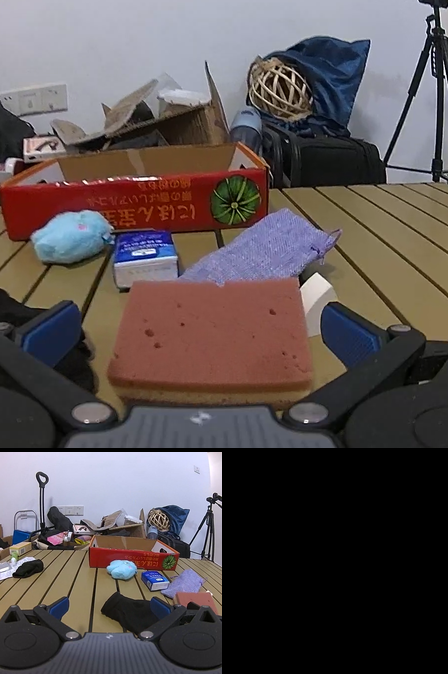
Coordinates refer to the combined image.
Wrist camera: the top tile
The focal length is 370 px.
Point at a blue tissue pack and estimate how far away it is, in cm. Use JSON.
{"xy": [147, 257], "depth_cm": 29.4}
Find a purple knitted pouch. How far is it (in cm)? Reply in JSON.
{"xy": [261, 252], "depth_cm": 27.7}
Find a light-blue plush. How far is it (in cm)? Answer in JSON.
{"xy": [72, 239], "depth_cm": 34.4}
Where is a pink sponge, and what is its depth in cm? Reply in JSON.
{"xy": [214, 336], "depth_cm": 17.8}
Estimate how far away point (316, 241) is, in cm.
29.4
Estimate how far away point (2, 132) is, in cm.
97.5
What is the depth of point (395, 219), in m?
0.43
